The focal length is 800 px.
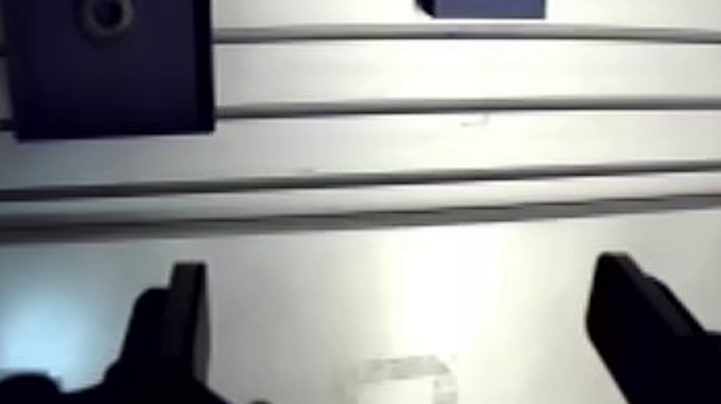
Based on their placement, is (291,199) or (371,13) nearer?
(371,13)

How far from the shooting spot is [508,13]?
0.482 metres

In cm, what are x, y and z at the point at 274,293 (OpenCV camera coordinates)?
(-5.9, 6.3, 54.8)

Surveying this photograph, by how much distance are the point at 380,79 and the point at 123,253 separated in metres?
0.205

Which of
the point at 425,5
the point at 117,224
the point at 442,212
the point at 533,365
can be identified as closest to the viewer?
the point at 425,5

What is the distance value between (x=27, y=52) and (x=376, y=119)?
8.97 inches

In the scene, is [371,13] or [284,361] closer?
[371,13]

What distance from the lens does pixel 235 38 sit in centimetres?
49.0

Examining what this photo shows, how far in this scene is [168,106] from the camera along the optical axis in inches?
19.21

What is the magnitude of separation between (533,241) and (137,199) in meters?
0.280

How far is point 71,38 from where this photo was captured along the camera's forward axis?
0.460m

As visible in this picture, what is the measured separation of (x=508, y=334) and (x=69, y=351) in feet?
1.071

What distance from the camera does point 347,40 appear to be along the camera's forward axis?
19.64 inches

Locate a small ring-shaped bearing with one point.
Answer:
(106,9)

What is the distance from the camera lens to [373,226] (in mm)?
545

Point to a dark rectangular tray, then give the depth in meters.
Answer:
(106, 79), 0.474 meters

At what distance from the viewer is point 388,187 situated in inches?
21.39

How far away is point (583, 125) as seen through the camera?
54.9cm

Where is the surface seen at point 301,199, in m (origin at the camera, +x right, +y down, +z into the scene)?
(-0.040, -0.001, 0.536)
